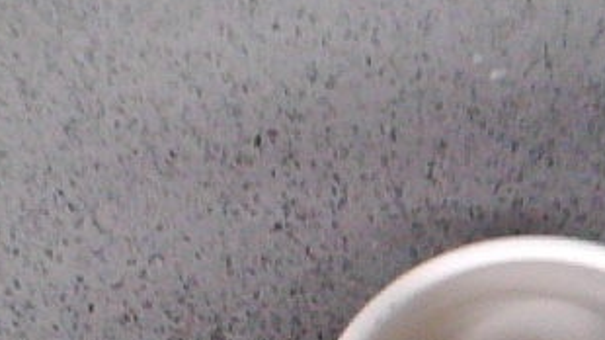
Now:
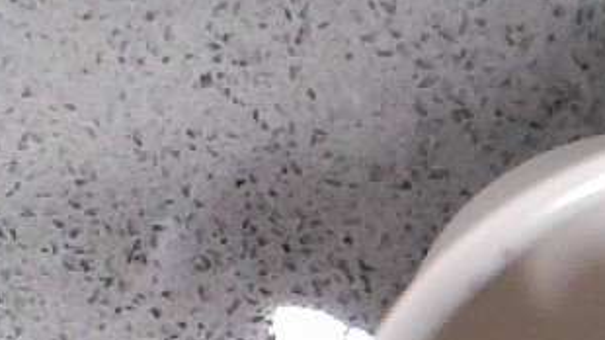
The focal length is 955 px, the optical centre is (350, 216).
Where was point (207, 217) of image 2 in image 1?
[270, 316]
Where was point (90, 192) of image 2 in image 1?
[192, 295]
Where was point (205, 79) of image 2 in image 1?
[278, 226]
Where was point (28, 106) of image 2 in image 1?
[158, 236]
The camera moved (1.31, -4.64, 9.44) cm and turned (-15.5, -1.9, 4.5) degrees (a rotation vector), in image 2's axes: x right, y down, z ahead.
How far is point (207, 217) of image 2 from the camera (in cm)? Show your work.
Same point in image 1: (270, 316)
Lens distortion: small
Without the rotation = (270, 316) rotated by (15.5, 1.9, -4.5) degrees = (299, 61)
Disparity in y = 61 - 217 = -156 px
Pixels from centre = 61 - 216 = -155 px
Depth = (focal length * move down - pixels from centre * move ahead) / disparity = (955 * (-4.64) - (-155) * 9.44) / (-156) = (-4431.2 - (-1463.2)) / (-156) = -2968 / (-156) = 19.0 cm
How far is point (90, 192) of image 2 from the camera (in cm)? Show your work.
Same point in image 1: (192, 295)
Lens distortion: small
Without the rotation = (192, 295) rotated by (15.5, 1.9, -4.5) degrees = (219, 46)
Disparity in y = 46 - 192 = -146 px
Pixels from centre = 46 - 216 = -170 px
Depth = (focal length * move down - pixels from centre * move ahead) / disparity = (955 * (-4.64) - (-170) * 9.44) / (-146) = (-4431.2 - (-1604.8)) / (-146) = -2826.4 / (-146) = 19.4 cm
